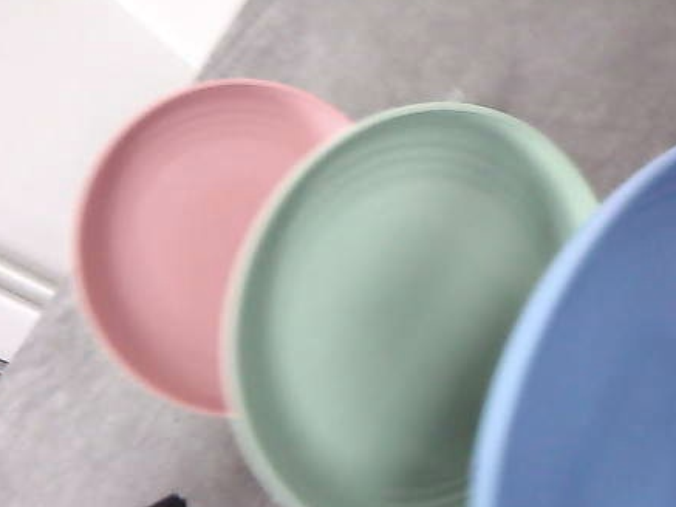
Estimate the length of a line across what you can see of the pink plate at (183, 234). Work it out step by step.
Actual span ≈ 18.0 cm
Edge pixels: (126, 367), (250, 79)
Span in the image = √((250 − 126)² + (367 − 79)²) = 314 px
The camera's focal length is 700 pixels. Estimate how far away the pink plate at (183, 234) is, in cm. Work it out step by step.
Depth = focal length × actual span ÷ span in the image = 700 × 18.0 ÷ 314 = 40.1 cm
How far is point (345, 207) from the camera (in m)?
0.294
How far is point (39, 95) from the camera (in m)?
1.314
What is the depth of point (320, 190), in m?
0.281
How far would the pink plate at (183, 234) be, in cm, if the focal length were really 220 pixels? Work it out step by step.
Depth = focal length × actual span ÷ span in the image = 220 × 18.0 ÷ 314 = 12.6 cm
